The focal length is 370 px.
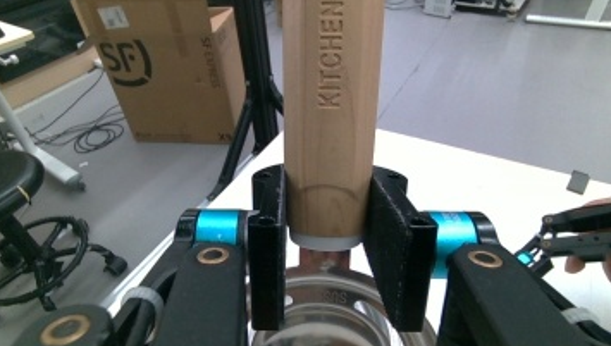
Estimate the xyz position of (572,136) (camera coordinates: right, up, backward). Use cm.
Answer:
(114.7, 15.5, -165.0)

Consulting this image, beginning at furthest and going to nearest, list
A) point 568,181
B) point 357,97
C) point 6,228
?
point 6,228, point 568,181, point 357,97

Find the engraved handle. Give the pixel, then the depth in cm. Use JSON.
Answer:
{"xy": [329, 102], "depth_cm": 9.2}

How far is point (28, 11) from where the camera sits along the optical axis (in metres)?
2.031

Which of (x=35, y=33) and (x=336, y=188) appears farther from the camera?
(x=35, y=33)

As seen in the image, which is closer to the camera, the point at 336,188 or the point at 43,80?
the point at 336,188

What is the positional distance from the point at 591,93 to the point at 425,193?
75.27 inches

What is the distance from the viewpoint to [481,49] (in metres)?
2.364

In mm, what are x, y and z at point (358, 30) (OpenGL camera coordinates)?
(12, 33, -87)

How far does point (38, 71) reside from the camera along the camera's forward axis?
6.963 feet

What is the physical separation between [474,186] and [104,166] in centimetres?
155.8

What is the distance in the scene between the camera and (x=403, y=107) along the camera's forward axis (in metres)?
1.878

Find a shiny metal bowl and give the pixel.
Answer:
(341, 341)

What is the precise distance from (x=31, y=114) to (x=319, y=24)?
242.1 cm

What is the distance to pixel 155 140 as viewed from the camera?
173.1 centimetres

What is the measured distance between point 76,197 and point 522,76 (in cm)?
226.4

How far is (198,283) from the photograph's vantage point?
0.060m

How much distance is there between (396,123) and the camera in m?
1.778

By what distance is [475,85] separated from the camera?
2.020m
